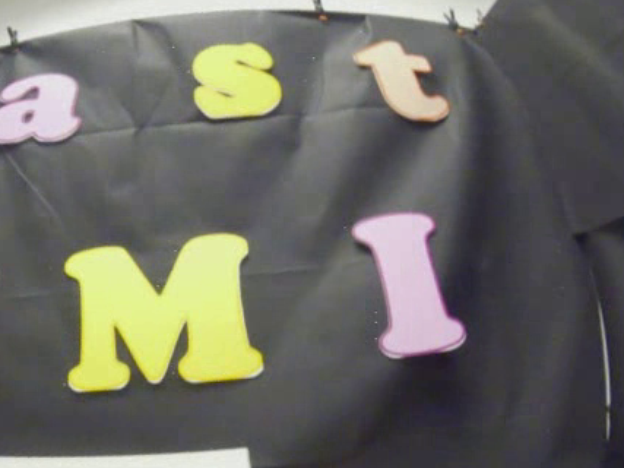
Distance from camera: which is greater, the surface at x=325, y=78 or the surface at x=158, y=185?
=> The surface at x=325, y=78.
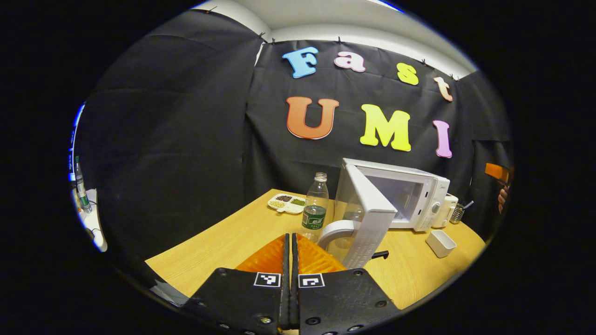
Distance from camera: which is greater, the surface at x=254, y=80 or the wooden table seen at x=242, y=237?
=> The surface at x=254, y=80.
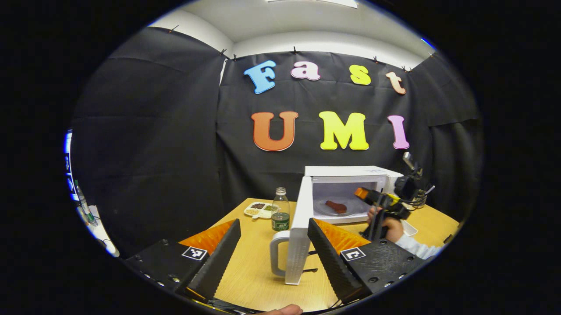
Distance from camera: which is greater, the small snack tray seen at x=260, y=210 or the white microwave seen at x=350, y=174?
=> The small snack tray.
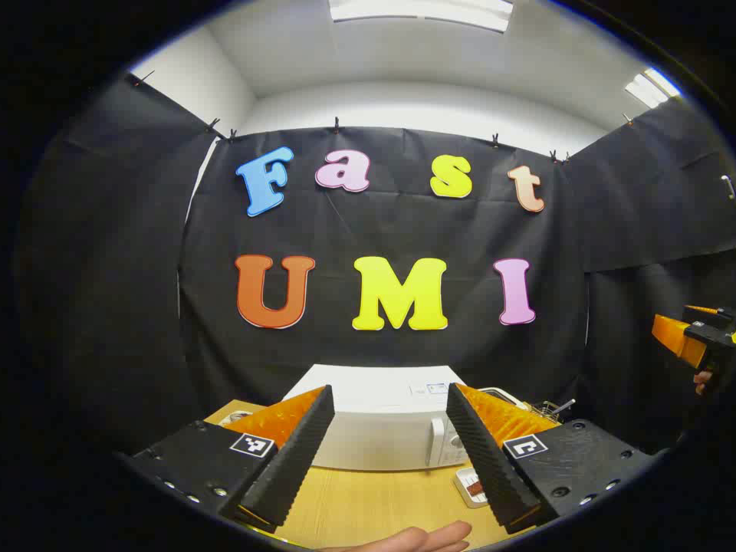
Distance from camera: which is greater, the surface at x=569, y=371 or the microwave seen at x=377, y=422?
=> The surface at x=569, y=371.
